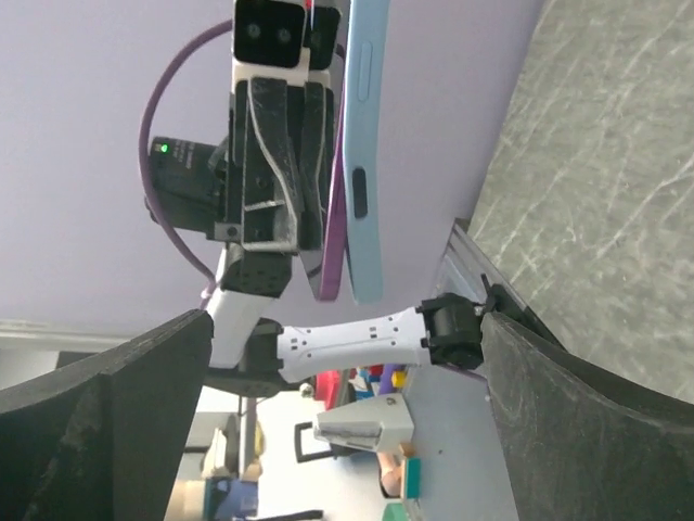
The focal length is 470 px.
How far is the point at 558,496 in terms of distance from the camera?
0.088 meters

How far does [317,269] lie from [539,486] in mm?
124

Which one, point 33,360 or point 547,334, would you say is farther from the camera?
point 33,360

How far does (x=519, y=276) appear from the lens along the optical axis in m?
0.668

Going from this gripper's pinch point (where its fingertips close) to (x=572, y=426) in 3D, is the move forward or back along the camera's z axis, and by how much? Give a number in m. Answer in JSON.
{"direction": "back", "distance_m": 0.067}

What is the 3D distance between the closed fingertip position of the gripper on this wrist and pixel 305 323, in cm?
79.2

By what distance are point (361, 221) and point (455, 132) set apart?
675 mm

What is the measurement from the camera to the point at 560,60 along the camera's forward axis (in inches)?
24.54

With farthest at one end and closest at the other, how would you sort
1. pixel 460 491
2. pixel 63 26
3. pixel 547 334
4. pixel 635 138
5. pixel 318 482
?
pixel 318 482 > pixel 460 491 > pixel 63 26 > pixel 547 334 > pixel 635 138

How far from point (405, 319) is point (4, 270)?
672 millimetres

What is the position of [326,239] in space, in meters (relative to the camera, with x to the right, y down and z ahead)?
(-0.007, -0.008, 0.182)

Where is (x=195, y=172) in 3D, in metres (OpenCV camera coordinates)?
(-0.108, -0.063, 0.339)

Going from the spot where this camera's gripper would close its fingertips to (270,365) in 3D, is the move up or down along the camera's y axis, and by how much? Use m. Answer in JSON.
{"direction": "down", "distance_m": 0.114}

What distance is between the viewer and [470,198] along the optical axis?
857 mm

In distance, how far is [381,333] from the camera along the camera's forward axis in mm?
601

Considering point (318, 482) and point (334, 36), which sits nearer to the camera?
point (334, 36)

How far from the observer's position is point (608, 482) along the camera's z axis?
0.070 metres

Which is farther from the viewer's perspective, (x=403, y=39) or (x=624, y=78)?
(x=403, y=39)

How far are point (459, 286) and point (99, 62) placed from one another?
0.664m

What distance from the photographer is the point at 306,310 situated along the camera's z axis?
0.916m

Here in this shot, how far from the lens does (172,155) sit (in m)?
0.338

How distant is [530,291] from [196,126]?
1.814 feet

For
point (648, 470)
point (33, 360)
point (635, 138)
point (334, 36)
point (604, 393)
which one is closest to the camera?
point (648, 470)

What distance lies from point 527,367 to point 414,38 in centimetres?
70.9

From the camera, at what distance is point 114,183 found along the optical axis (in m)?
0.751

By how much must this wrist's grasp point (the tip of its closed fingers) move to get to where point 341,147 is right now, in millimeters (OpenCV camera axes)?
(-1, -58, 16)

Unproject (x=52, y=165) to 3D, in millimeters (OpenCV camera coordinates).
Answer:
(-448, -144, 726)
